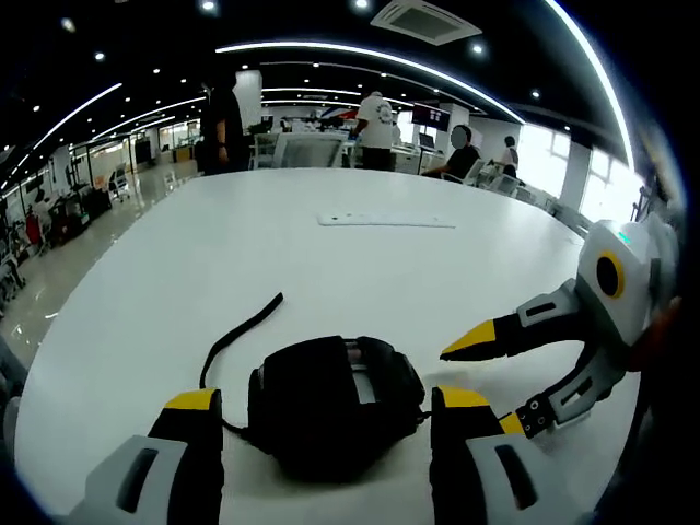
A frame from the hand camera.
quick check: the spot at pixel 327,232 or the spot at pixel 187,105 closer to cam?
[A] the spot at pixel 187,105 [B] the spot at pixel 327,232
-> B
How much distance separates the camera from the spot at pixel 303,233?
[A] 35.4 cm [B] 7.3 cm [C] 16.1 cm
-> A
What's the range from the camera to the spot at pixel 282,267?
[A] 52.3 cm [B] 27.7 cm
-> B
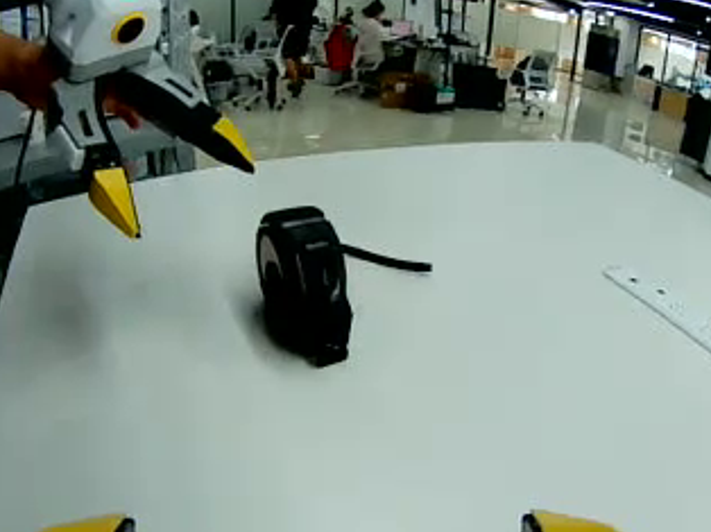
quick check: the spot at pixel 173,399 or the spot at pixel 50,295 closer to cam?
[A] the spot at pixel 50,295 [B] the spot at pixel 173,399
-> B
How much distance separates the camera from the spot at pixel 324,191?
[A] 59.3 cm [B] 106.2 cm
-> A
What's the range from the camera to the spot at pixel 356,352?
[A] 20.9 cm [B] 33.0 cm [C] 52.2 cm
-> B
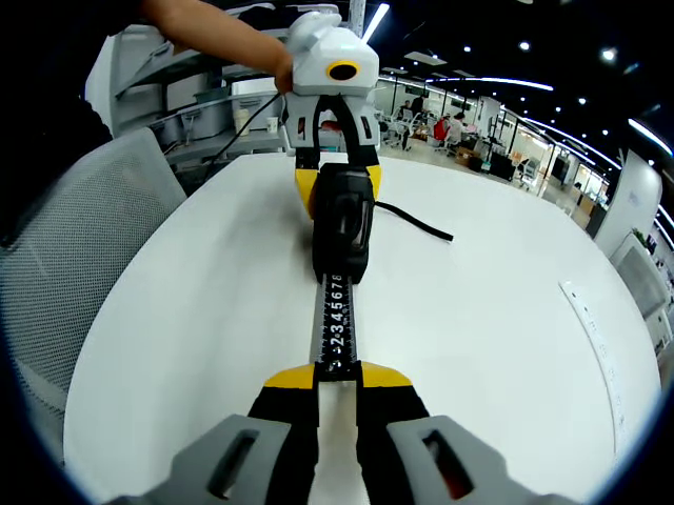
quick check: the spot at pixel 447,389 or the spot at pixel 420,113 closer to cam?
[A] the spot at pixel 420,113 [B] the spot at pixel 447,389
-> B
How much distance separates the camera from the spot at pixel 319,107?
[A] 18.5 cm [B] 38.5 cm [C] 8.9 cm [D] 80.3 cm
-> A
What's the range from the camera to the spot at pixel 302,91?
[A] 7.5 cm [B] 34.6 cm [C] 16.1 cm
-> C
